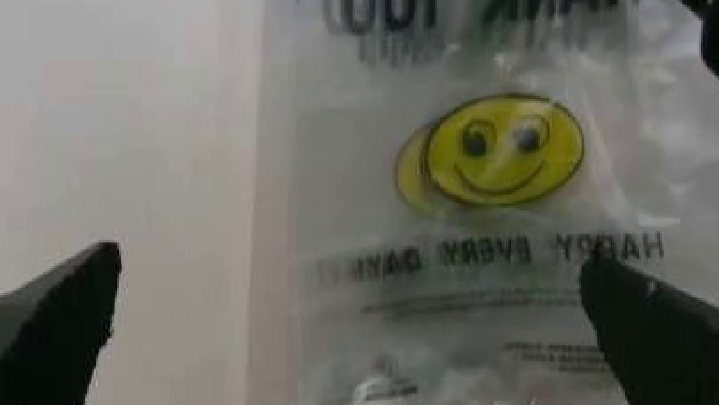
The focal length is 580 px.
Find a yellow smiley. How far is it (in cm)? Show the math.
Location: (501, 151)
Edge pixels: (398, 161), (582, 143)
Size in the image = sqrt((582 - 398)**2 + (161 - 143)**2) = 185 px
True size ~ 13.1 cm
Depth = focal length * true size / size in the image = 580 * 13.1 / 185 = 41.1 cm
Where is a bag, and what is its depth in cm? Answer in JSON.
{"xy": [494, 109], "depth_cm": 40.6}
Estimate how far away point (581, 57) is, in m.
0.395
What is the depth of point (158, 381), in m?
0.447
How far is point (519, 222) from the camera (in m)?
0.420
